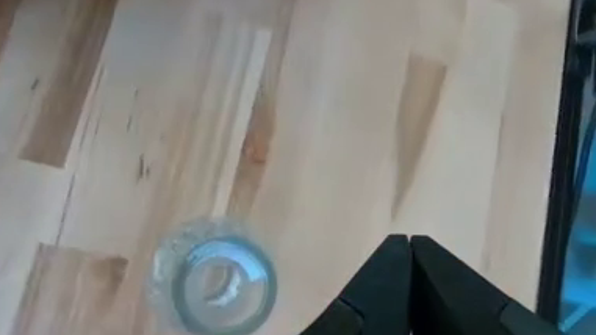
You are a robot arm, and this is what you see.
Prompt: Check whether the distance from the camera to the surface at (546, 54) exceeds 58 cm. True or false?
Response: false

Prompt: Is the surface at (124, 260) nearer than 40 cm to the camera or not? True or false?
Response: true

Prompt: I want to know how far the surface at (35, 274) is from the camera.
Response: That's 27.5 cm.

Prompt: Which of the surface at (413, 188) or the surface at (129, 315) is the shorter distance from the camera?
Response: Should be the surface at (129, 315).

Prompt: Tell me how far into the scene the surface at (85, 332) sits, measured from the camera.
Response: The camera is 27.7 cm from the surface at (85, 332).

